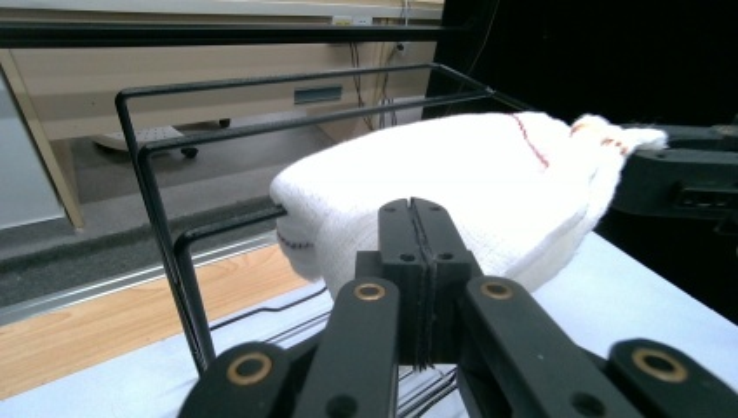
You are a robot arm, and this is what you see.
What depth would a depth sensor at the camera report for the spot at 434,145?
The depth is 4.3 inches.

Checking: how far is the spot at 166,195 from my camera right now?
Its depth is about 57.7 inches.

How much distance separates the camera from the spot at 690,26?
39.2 inches from the camera.

